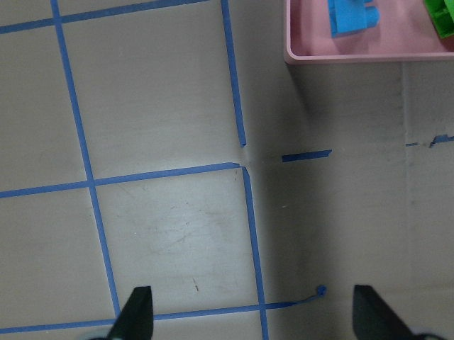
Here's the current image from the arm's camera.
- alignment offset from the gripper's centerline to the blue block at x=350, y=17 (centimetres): right by 14.5 and up by 22.8
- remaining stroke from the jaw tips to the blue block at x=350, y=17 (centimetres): 28.8
